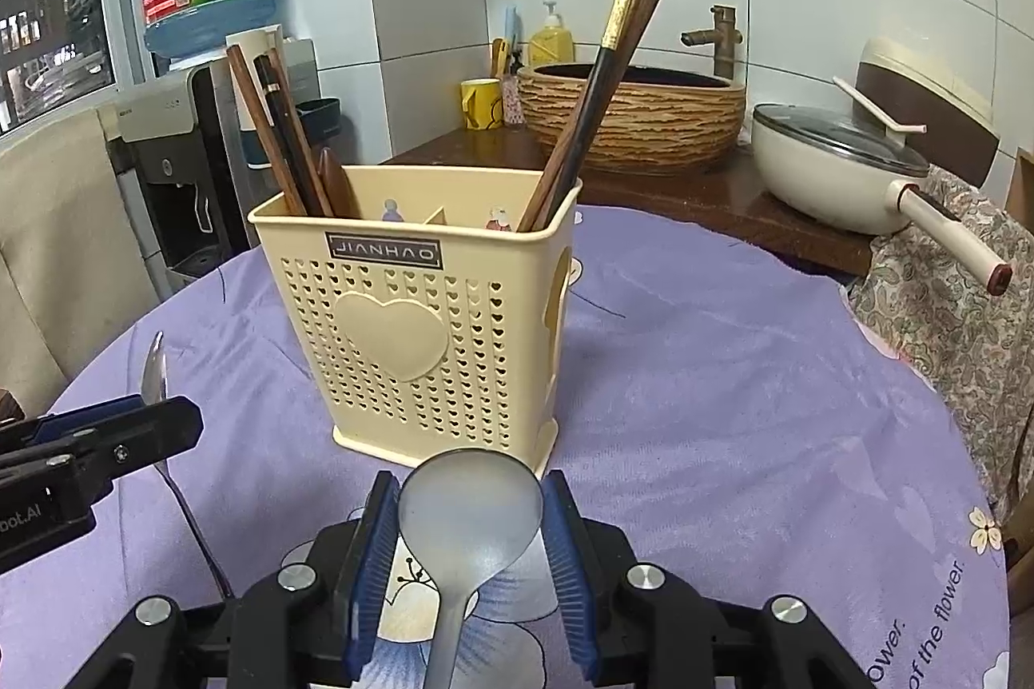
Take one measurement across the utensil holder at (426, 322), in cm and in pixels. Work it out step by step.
Real size: about 16.9 cm
Opposite edges: (401, 465), (414, 166)
Apparent size = sqrt((414 - 401)^2 + (465 - 166)^2) = 299 px
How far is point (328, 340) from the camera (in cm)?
24.2
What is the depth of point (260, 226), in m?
0.207
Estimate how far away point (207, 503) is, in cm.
26.6
